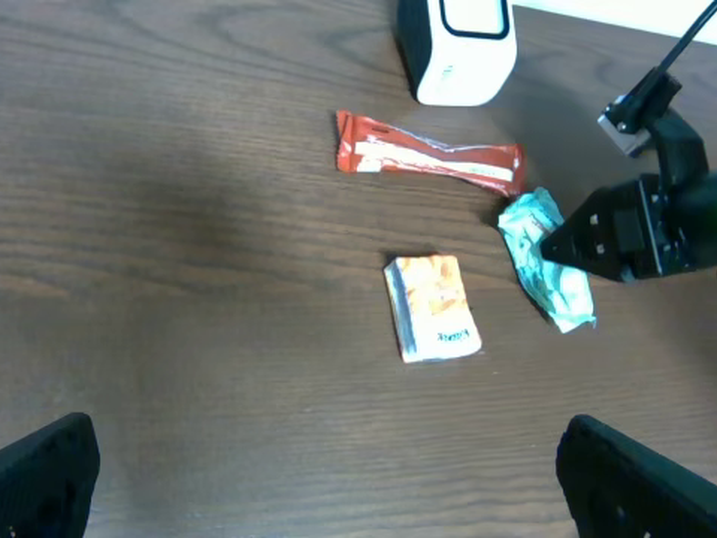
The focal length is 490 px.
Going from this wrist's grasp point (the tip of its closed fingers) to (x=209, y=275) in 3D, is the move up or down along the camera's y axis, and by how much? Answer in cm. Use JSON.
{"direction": "up", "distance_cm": 2.9}

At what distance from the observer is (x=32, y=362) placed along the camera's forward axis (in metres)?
0.27

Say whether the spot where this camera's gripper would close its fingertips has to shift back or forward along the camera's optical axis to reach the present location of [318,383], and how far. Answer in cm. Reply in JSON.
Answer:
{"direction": "forward", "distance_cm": 23.2}

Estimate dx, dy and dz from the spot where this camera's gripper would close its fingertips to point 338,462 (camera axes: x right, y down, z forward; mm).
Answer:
(-6, 91, 217)

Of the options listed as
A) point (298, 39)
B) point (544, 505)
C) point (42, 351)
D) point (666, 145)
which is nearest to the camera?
point (42, 351)

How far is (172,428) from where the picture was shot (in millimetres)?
286

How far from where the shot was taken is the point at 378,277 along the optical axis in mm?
373

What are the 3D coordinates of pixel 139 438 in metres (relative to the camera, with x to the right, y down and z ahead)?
(-0.129, 0.100, 0.277)

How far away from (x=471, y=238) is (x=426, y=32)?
0.590 feet

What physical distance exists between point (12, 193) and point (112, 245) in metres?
0.07

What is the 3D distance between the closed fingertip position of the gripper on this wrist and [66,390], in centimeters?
24.5

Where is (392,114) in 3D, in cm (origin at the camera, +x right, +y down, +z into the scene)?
(2.9, -13.9, 44.1)

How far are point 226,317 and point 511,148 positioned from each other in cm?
28.5

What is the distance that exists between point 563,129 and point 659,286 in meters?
0.18

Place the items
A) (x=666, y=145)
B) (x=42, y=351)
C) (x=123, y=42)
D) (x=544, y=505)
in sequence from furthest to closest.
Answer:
(x=123, y=42), (x=544, y=505), (x=666, y=145), (x=42, y=351)

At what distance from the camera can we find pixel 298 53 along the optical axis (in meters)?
0.43

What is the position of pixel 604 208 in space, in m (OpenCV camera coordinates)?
(0.164, -0.040, 0.334)

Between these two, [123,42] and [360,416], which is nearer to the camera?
[360,416]

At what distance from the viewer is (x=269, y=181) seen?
372mm

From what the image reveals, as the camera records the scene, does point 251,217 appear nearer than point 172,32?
Yes

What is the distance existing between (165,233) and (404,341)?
7.25 inches

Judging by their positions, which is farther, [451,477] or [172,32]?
[172,32]

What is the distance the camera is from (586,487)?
0.292ft

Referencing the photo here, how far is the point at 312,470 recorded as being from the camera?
0.30 meters

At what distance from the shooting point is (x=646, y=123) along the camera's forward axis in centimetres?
32.9

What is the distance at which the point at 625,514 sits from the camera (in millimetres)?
79

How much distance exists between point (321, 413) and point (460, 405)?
0.10m
